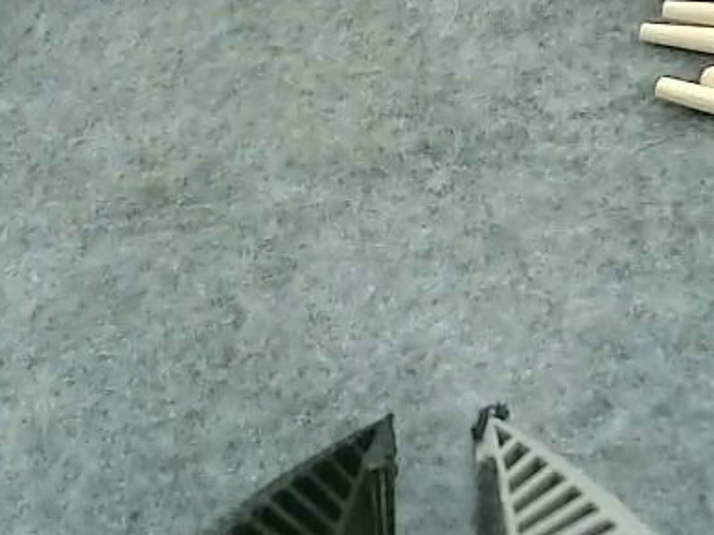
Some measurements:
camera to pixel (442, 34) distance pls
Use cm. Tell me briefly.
Maybe 21.7 centimetres.

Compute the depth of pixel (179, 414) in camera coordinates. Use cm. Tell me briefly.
Maybe 20.1 centimetres.

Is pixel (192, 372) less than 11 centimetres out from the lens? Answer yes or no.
no

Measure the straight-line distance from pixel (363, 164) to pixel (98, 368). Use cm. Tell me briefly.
Roughly 8.5 centimetres.

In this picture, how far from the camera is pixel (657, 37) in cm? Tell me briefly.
Depth: 18.8 centimetres.

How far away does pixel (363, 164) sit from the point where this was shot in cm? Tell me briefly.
Depth: 20.9 centimetres.

